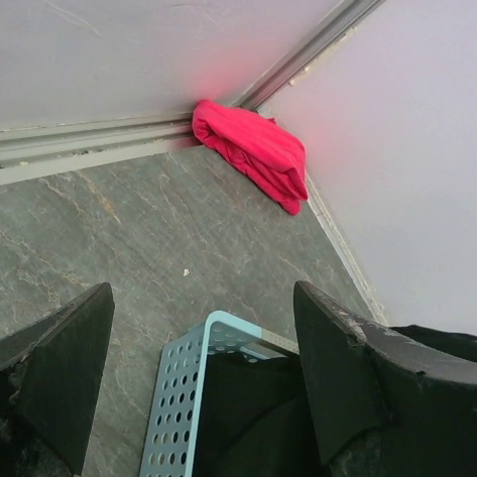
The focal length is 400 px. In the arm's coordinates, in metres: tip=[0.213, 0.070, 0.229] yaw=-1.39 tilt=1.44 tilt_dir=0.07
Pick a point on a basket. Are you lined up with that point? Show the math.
Basket: pixel (225, 333)
Where the gripper would land if lowered vertically: (18, 381)
Error right in the picture: about 0.147 m
Error up in the picture: about 0.048 m
Picture right, in the arm's axes = (cos(yaw), sin(yaw)) = (cos(-1.39), sin(-1.39)) = (0.180, -0.984)
Picture up, in the arm's axes = (-sin(yaw), cos(yaw)) = (0.984, 0.180)
Move = error right * picture right + error up * picture up = 0.147 * (0.180, -0.984) + 0.048 * (0.984, 0.180) = (0.074, -0.136) m
Goal = tip + move = (0.213, 0.070) + (0.074, -0.136) = (0.287, -0.066) m
Length of the move = sqrt(0.074^2 + (-0.136)^2) = 0.155 m
Lined up (within 0.02 m)? 0.155 >= 0.02, so no
